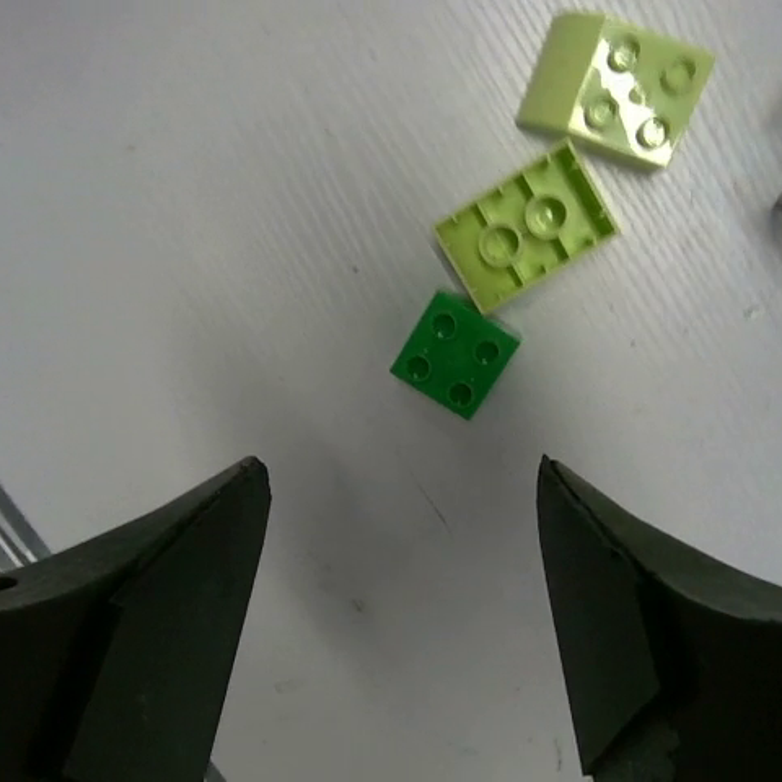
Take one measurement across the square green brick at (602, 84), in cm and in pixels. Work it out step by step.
True size ≈ 4.8 cm
Edge pixels: (537, 62), (690, 115)
Size in the image = √((690 − 537)² + (115 − 62)²) = 162 px
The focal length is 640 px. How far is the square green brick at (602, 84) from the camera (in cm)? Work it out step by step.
Depth = focal length × true size / size in the image = 640 × 4.8 / 162 = 19.0 cm
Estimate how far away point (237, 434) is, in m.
0.24
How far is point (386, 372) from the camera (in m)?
0.23
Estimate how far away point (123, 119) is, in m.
0.22
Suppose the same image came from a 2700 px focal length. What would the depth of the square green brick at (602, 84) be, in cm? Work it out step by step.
Depth = focal length × true size / size in the image = 2700 × 4.8 / 162 = 80.0 cm
